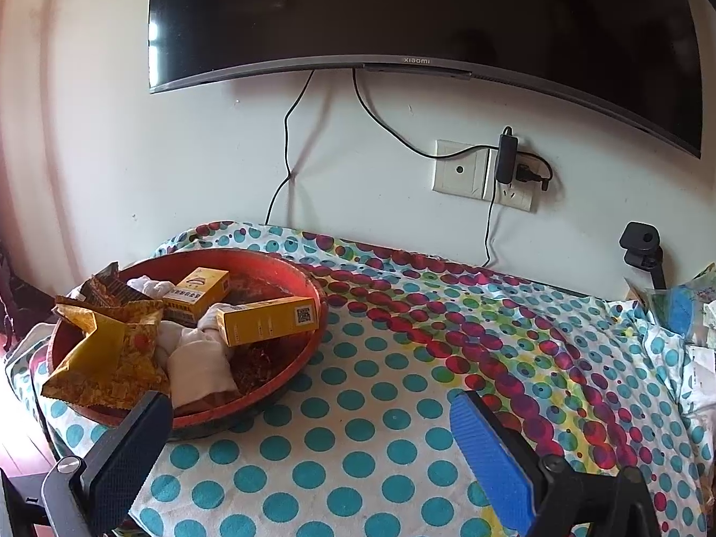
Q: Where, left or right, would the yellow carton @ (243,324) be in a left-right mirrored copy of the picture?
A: right
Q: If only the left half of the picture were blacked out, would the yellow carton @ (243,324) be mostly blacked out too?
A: yes
